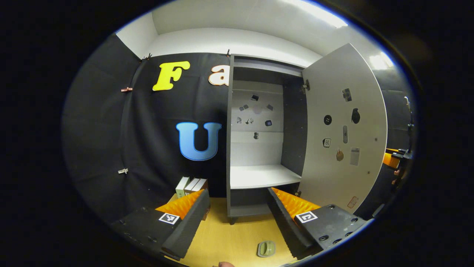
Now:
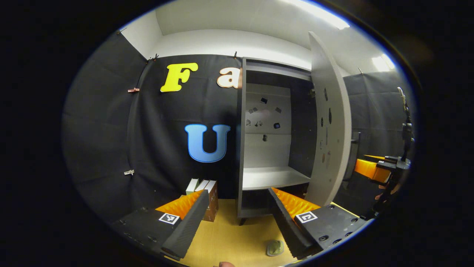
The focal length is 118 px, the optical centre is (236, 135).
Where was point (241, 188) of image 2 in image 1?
[230, 187]
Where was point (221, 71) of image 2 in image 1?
[213, 69]
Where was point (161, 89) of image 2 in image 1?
[153, 88]
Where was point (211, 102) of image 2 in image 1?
[203, 100]
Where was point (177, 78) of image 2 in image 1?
[169, 77]
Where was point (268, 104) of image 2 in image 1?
[259, 101]
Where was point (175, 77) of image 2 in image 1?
[167, 75]
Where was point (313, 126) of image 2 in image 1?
[304, 123]
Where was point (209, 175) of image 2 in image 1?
[200, 173]
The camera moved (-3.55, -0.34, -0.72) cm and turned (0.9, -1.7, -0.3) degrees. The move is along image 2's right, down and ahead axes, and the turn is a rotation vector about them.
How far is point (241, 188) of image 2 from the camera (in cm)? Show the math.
Same point in image 1: (230, 187)
Lens distortion: too large to triangulate
Depth by eye ≈ 41.0 cm
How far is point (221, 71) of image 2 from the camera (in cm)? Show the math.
Same point in image 1: (213, 69)
Lens distortion: too large to triangulate
Depth by eye ≈ 77.4 cm
